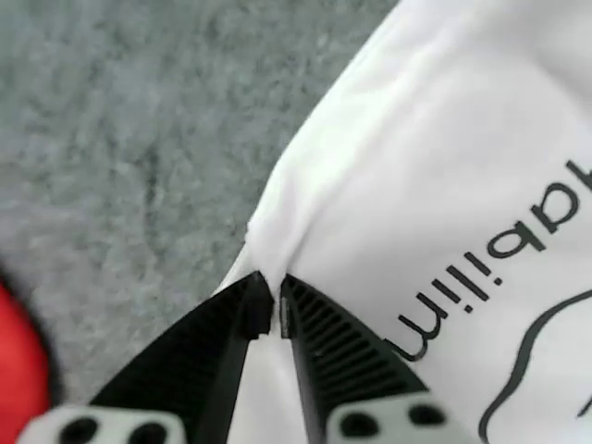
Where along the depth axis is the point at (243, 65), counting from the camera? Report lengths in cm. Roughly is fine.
I'd estimate 11 cm.
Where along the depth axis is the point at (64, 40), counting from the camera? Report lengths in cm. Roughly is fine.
I'd estimate 10 cm.
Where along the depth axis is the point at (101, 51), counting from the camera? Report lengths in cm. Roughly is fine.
I'd estimate 10 cm.
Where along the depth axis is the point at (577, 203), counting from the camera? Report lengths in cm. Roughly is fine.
I'd estimate 12 cm.
